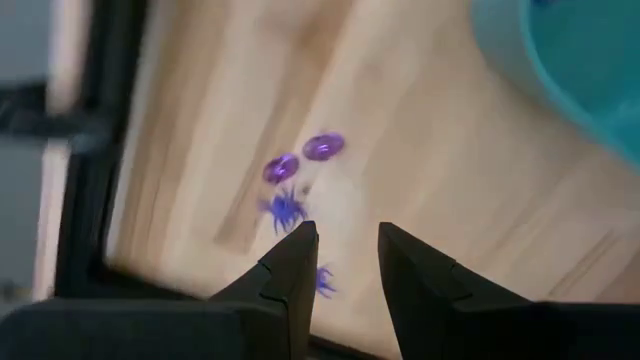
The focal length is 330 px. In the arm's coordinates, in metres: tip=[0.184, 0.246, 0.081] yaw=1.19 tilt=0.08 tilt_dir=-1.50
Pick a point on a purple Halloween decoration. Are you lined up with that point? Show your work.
Purple Halloween decoration: at (285, 208)
Where the gripper would land: (351, 158)
Error right in the image ≈ -0.040 m
Error up in the image ≈ -0.033 m
Image right, in the arm's axes = (cos(yaw), sin(yaw)) = (cos(1.19), sin(1.19)) = (0.372, 0.928)
Image up, in the arm's axes = (-sin(yaw), cos(yaw)) = (-0.928, 0.372)
Move = error right × image right + error up × image up = -0.040 × (0.372, 0.928) + (-0.033) × (-0.928, 0.372) = (0.016, -0.049) m
New position = tip + move = (0.184, 0.246) + (0.016, -0.049) = (0.200, 0.197) m
Distance to move = √(0.016² + (-0.049)²) = 0.052 m
Lined up (within 0.02 m)? 0.052 ≥ 0.02, so no
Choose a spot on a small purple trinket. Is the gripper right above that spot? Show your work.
Small purple trinket: at (325, 144)
Where the gripper would land: (351, 158)
Error right in the image ≈ -0.014 m
Error up in the image ≈ 0.009 m
Image right, in the arm's axes = (cos(yaw), sin(yaw)) = (cos(1.19), sin(1.19)) = (0.372, 0.928)
Image up, in the arm's axes = (-sin(yaw), cos(yaw)) = (-0.928, 0.372)
Move = error right × image right + error up × image up = -0.014 × (0.372, 0.928) + 0.009 × (-0.928, 0.372) = (-0.014, -0.010) m
New position = tip + move = (0.184, 0.246) + (-0.014, -0.010) = (0.170, 0.236) m
Distance to move = √((-0.014)² + (-0.010)²) = 0.017 m
Lined up (within 0.02 m)? 0.017 < 0.02, so yes
